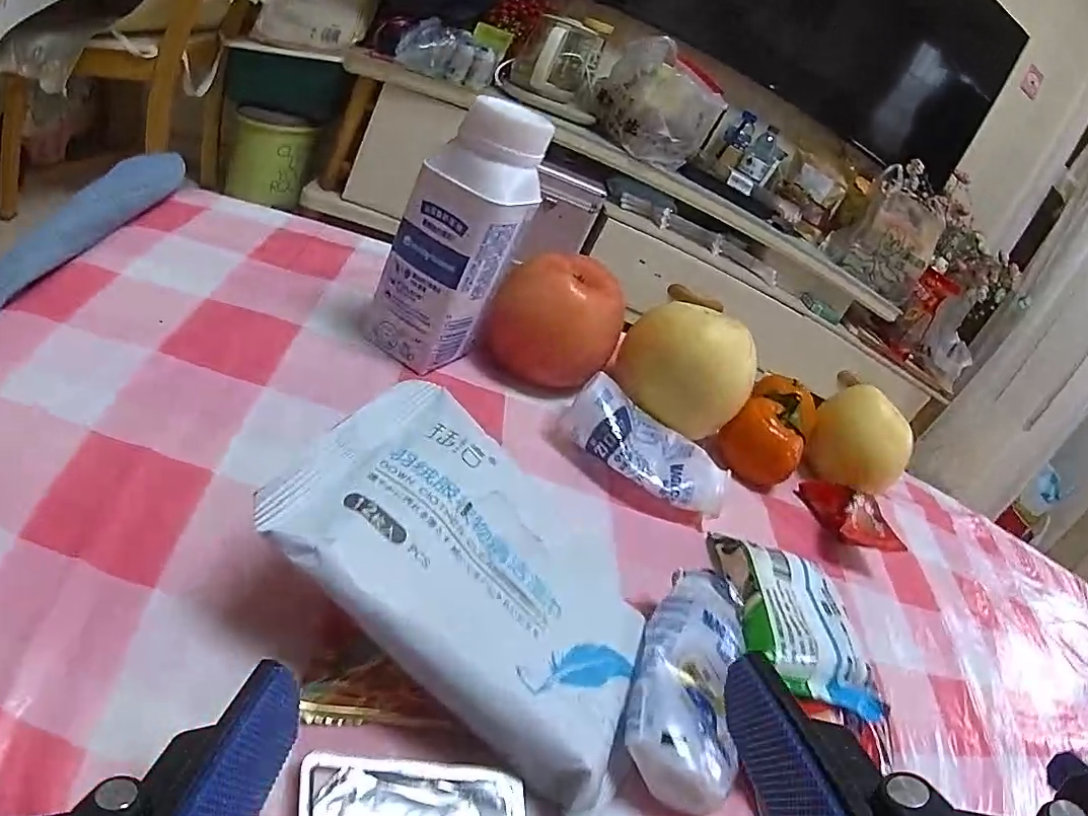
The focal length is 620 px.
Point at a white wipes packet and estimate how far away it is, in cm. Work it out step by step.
Pixel: (409, 511)
Endpoints: (328, 432), (620, 718)
Size in the image = √((620 - 328)² + (718 - 432)²) = 409 px
Actual size ≈ 11.9 cm
Depth = focal length × actual size / size in the image = 620 × 11.9 / 409 = 18.0 cm
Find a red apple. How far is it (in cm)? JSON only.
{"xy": [556, 314], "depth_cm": 30.2}
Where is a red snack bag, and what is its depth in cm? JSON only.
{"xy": [854, 516], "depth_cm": 33.5}
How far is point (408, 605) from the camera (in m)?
0.15
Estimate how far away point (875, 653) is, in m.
0.29
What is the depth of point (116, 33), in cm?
74.8
